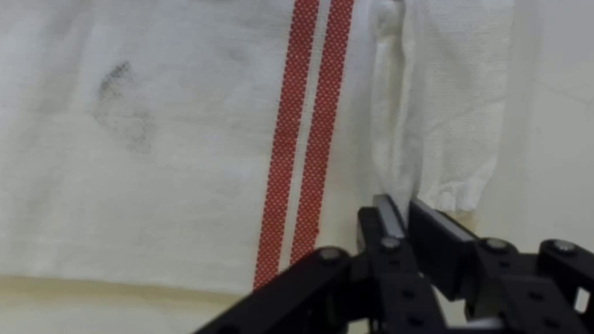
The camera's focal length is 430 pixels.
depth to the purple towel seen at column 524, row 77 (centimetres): Not in the image
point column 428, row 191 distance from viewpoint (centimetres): 17
